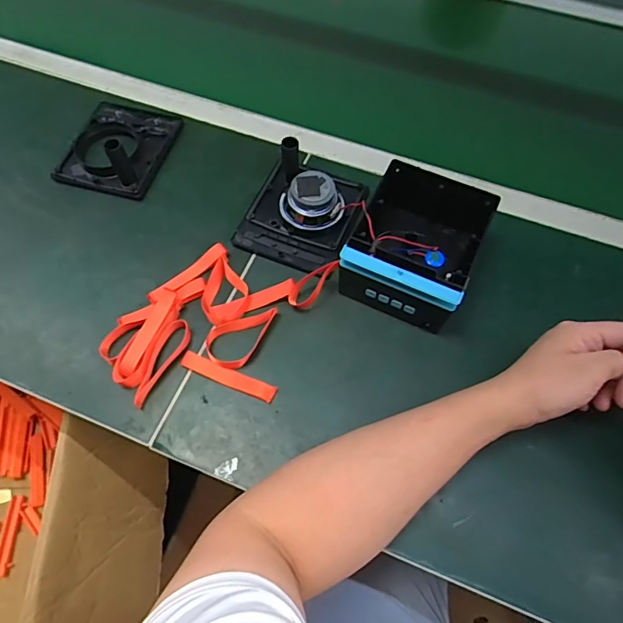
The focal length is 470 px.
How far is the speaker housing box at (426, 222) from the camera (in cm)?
49.3
